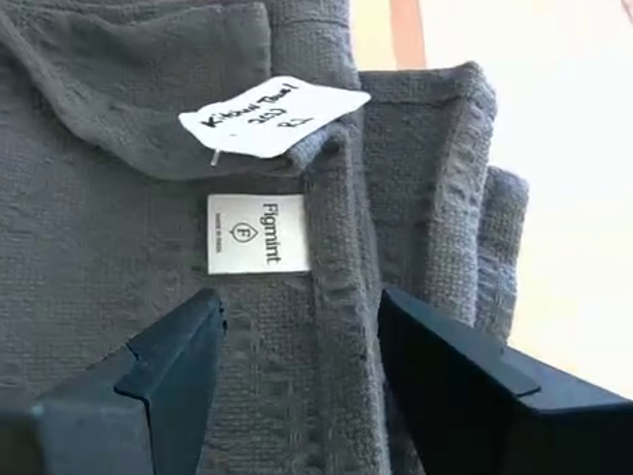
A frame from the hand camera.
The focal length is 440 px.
Q1. Could you estimate how far the sewn label near (x=260, y=234) is from the camera (millimetres)? A rough figure will do.
A1. 152 mm

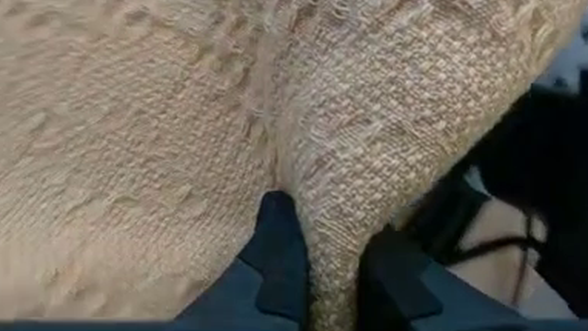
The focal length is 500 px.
Q2. Could you estimate how far the tan towel near (x=334, y=176) is from the camera (millimetres)? A rough figure will do.
A2. 88 mm

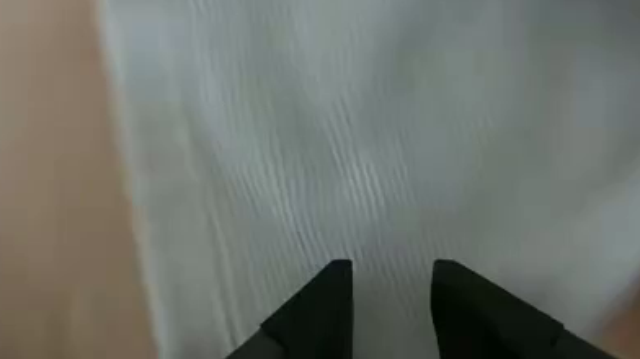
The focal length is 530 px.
Q3. Could you estimate how far the cloth near (x=440, y=87) is from the camera (millimetres)? A rough figure will do.
A3. 119 mm

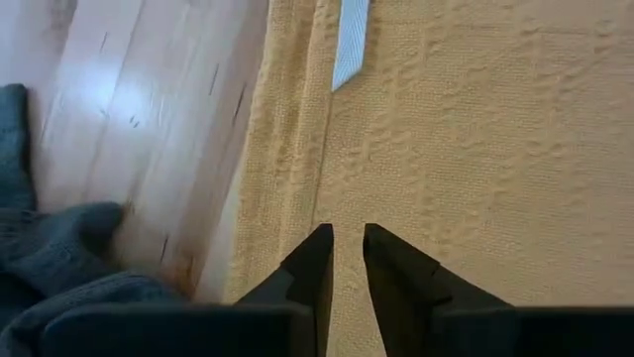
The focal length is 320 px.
Q4. Could you estimate how far the white label near (x=349, y=42) is from the camera (millimetres)? A rough figure will do.
A4. 163 mm

